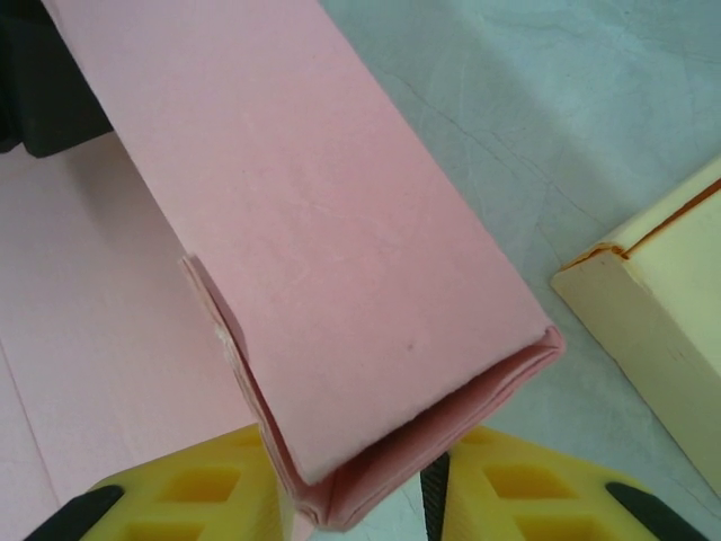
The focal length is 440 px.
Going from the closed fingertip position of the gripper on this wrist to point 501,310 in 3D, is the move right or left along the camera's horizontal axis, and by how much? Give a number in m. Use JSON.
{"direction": "right", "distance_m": 0.019}

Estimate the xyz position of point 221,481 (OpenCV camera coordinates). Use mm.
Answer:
(-21, 33, 70)

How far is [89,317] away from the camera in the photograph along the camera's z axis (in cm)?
16.8

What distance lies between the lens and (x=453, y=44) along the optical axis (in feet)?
0.59

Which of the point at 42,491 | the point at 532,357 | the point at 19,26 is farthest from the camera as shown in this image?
the point at 42,491

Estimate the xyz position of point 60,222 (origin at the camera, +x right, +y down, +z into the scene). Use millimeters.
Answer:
(-119, -20, 177)

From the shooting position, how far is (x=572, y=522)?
0.06m

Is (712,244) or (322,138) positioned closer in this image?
(322,138)

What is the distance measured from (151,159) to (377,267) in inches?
1.50

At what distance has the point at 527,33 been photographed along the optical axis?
0.586ft

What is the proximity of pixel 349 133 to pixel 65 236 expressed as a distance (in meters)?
0.16

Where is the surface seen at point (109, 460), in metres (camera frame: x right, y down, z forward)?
(-0.088, 0.068, 0.158)

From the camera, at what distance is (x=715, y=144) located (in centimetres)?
16.5

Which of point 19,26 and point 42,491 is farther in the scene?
point 42,491

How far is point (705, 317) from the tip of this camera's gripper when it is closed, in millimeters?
95

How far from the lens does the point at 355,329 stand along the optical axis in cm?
6.0

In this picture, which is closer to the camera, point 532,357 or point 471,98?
point 532,357

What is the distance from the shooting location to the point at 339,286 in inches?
2.41

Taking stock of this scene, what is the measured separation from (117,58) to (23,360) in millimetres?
147

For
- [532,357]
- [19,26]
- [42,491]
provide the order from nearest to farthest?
[532,357]
[19,26]
[42,491]

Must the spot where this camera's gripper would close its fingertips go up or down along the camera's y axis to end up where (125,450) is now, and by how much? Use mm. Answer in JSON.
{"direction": "down", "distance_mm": 29}

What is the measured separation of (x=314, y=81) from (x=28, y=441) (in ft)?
0.56

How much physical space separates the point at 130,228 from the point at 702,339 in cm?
19.2

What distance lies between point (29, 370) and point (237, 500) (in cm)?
15.1

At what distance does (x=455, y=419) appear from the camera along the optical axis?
0.06m

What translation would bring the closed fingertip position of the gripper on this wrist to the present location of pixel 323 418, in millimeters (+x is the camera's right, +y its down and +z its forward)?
(-5, -16, -36)

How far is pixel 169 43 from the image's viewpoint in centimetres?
7.2
